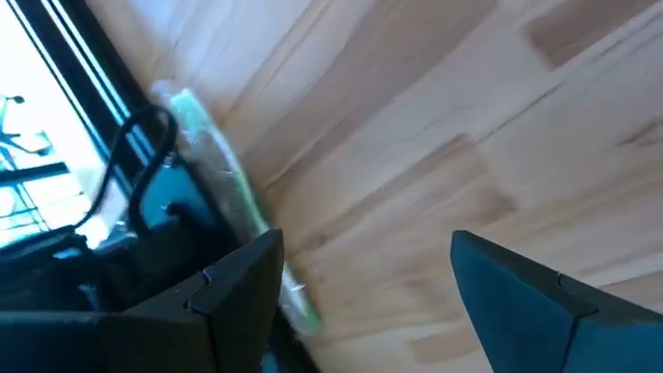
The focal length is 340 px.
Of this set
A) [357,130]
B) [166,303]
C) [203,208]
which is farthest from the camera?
[203,208]

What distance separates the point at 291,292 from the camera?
23.4cm

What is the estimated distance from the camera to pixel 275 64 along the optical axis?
0.197 meters

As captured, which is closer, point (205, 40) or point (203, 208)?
point (205, 40)

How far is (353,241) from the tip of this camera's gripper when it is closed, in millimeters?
95

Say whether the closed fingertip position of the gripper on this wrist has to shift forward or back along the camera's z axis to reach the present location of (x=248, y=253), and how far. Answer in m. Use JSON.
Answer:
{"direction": "back", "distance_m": 0.025}

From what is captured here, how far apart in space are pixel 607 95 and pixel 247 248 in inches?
5.58

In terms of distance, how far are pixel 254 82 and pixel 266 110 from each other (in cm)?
1.9

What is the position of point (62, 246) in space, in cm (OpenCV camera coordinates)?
(-15.3, 3.2, 18.7)

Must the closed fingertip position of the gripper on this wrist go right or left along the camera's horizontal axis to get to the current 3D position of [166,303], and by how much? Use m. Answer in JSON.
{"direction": "left", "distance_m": 0.041}

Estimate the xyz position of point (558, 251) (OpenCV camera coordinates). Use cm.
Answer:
(10.1, 2.8, 14.9)

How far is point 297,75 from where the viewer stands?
0.191 meters

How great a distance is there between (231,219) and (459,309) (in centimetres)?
16.3

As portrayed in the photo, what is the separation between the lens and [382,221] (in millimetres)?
190

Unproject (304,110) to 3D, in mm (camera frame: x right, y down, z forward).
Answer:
(-17, -46, 196)

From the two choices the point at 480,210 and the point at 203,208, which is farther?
the point at 203,208

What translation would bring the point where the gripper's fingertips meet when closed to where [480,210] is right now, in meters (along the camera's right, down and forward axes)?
(0.060, -0.009, 0.052)

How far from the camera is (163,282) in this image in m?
0.228

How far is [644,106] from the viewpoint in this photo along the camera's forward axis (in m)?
0.121

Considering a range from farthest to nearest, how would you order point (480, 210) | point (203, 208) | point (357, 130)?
point (203, 208) → point (357, 130) → point (480, 210)

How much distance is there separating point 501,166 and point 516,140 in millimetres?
13

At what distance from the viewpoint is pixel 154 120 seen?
0.818 feet

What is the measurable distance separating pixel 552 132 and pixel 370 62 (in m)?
0.088

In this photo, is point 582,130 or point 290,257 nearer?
point 582,130

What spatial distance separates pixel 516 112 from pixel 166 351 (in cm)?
15.1

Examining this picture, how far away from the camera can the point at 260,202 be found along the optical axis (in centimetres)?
23.3

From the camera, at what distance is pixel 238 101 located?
0.219 m
